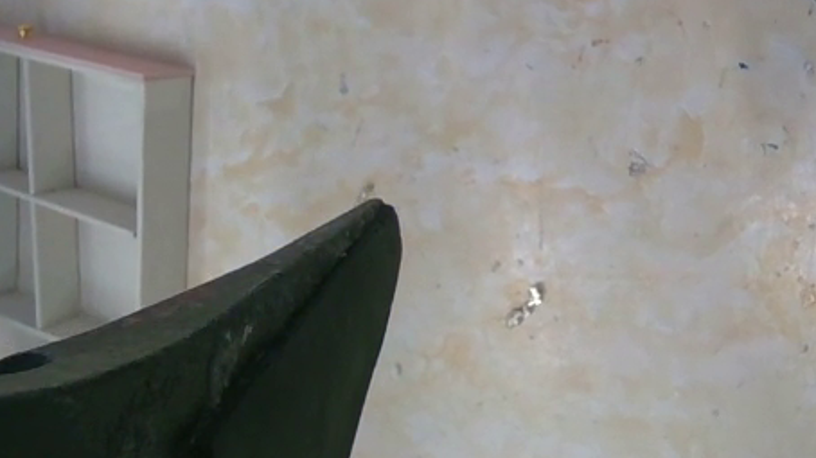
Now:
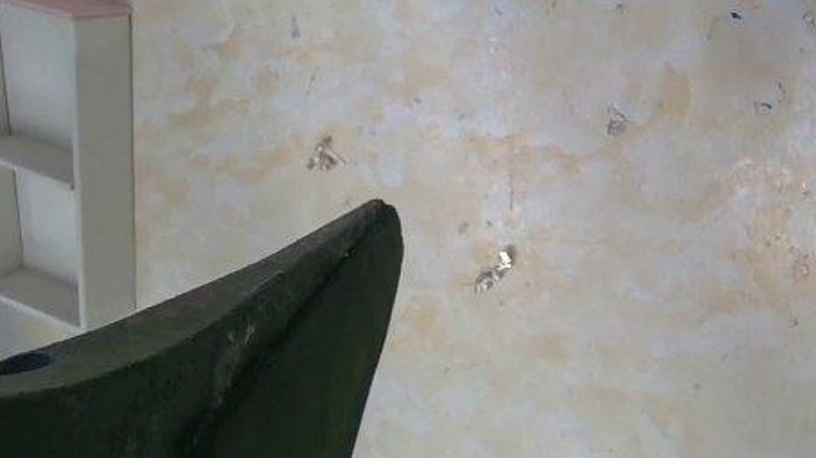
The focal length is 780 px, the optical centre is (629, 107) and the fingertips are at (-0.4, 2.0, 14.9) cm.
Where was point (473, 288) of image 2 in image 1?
[504, 323]
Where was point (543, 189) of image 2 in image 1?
[570, 228]
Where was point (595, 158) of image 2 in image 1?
[618, 199]
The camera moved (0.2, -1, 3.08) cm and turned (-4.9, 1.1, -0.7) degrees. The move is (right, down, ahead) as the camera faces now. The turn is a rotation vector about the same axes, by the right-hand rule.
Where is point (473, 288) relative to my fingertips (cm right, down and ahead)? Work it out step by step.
In image 1: (504, 323)
Lens distortion: small
With the camera's turn undone = (504, 323) rotated by (4.9, -1.1, 0.7) degrees = (489, 252)
Disparity in y = 252 - 288 = -36 px
Pixels from centre = 252 - 107 = 145 px
Depth = (focal length * move down - pixels from centre * move ahead) / disparity = (780 * (-1) - 145 * 3.08) / (-36) = (-780 - 446.6) / (-36) = -1226.6 / (-36) = 34.1 cm
Right of the camera = (x - centre x) * depth / focal length = (473 - 629) * 34.1 / 780 = -6.8 cm
Down from the camera = (y - centre y) * depth / focal length = (288 - 107) * 34.1 / 780 = 7.9 cm
From the fingertips = (right, down, depth) - fingertips = (-6.8, 7.9, 34.1) - (-0.4, 2.0, 14.9) = (-6.4, 5.9, 19.2) cm
Between the fingers? no
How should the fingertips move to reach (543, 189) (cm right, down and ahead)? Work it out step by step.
In image 1: (570, 228)
Lens distortion: small
With the camera's turn undone = (570, 228) rotated by (4.9, -1.1, 0.7) degrees = (554, 160)
Disparity in y = 160 - 189 = -29 px
Pixels from centre = 160 - 107 = 53 px
Depth = (focal length * move down - pixels from centre * move ahead) / disparity = (780 * (-1) - 53 * 3.08) / (-29) = (-780 - 163.24) / (-29) = -943.24 / (-29) = 32.5 cm
Right of the camera = (x - centre x) * depth / focal length = (543 - 629) * 32.5 / 780 = -3.6 cm
Down from the camera = (y - centre y) * depth / focal length = (189 - 107) * 32.5 / 780 = 3.4 cm
From the fingertips = (right, down, depth) - fingertips = (-3.6, 3.4, 32.5) - (-0.4, 2.0, 14.9) = (-3.2, 1.4, 17.6) cm
Between the fingers? no
